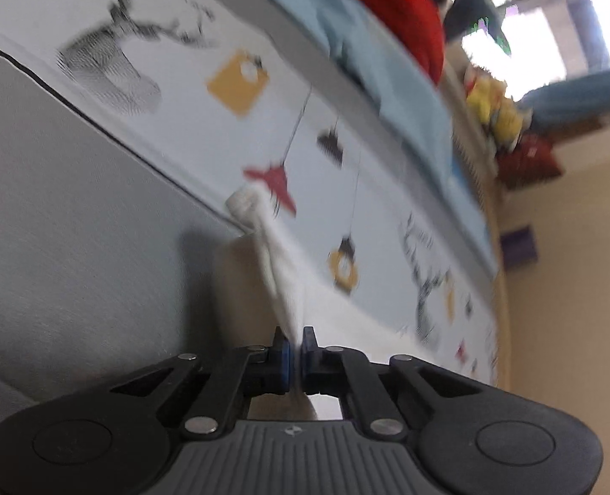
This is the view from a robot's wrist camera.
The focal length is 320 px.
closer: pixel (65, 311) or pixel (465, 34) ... Pixel (65, 311).
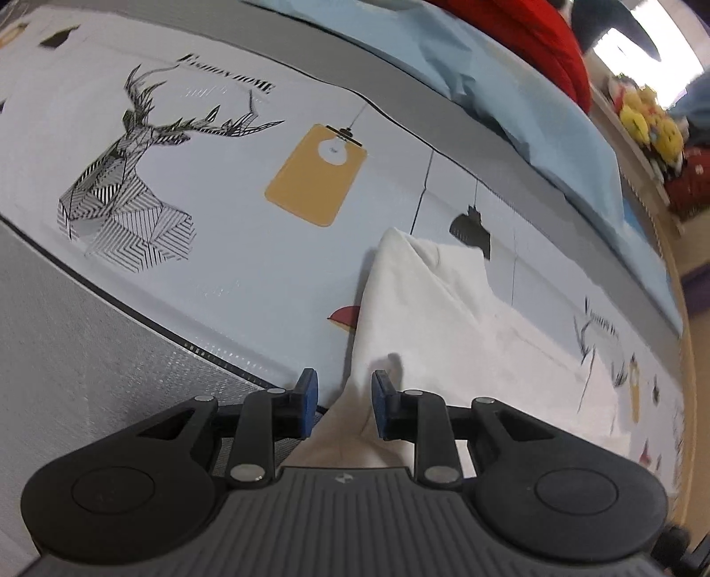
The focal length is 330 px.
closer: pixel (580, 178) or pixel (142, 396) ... Pixel (142, 396).
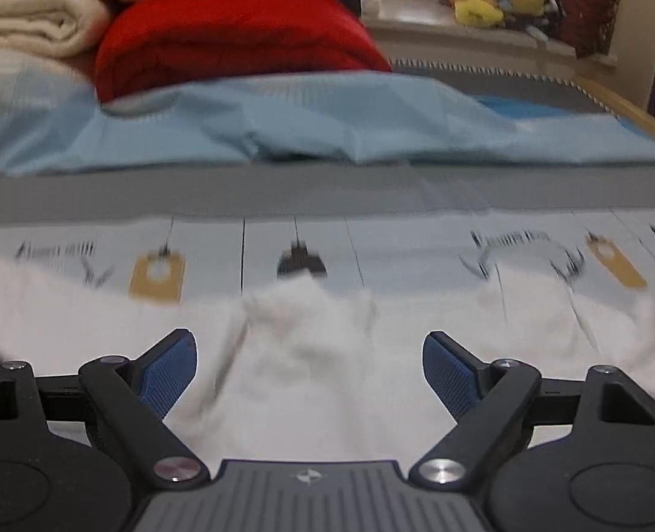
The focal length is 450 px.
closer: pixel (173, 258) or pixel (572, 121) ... Pixel (173, 258).
